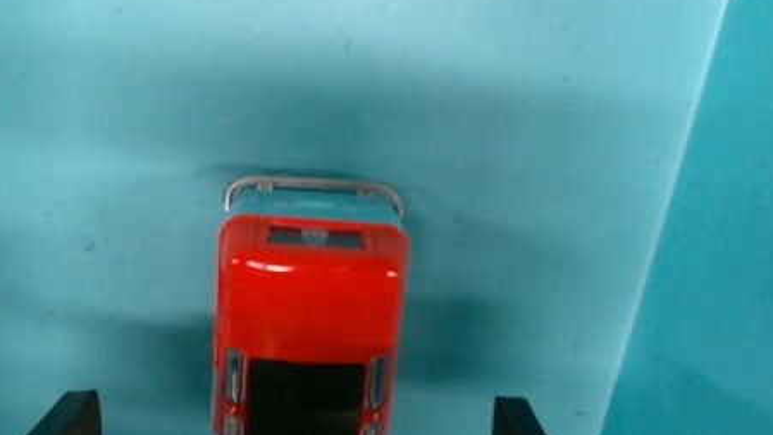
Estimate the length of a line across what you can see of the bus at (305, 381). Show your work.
True span: about 4.4 cm
Edges: (214, 377), (392, 385)
Span in pixels = sqrt((392 - 214)^2 + (385 - 377)^2) = 178 px
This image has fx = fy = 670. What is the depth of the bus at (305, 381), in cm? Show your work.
Depth = focal length * true span / span in pixels = 670 * 4.4 / 178 = 16.6 cm
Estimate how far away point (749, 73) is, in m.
0.19
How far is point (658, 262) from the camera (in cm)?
21.5
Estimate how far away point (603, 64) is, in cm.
20.1
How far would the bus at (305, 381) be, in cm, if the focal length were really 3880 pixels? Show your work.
Depth = focal length * true span / span in pixels = 3880 * 4.4 / 178 = 95.9 cm
